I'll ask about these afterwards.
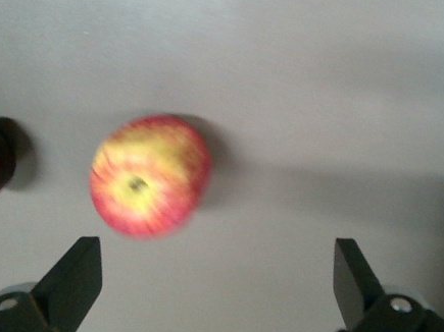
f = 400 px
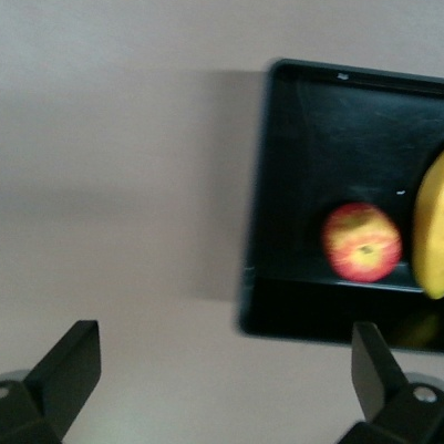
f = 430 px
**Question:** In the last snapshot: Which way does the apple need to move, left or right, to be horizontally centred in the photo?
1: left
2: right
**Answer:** 1

